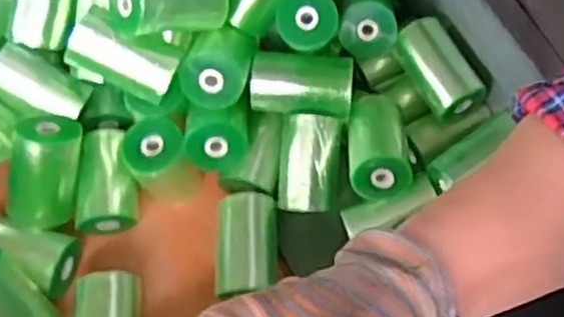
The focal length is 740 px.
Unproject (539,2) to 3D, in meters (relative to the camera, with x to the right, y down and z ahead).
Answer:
(0.252, -0.153, 0.688)

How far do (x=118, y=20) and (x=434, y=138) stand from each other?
0.38 m

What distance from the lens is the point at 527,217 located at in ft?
1.02

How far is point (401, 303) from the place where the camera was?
10.49 inches

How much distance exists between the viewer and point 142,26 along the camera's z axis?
742mm

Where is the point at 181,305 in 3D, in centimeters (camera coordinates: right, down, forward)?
(-10.9, 16.2, 85.9)

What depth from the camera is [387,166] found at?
77.0 centimetres

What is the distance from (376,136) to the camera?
0.79 m

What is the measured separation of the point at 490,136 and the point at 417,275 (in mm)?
543

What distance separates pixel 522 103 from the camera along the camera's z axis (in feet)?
1.20

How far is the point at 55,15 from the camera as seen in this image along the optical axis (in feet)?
2.79

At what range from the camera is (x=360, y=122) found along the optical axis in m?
0.80

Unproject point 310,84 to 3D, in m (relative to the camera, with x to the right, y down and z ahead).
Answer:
(0.033, -0.084, 0.825)

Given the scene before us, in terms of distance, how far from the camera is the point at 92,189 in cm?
86.9

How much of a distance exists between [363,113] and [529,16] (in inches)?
8.21
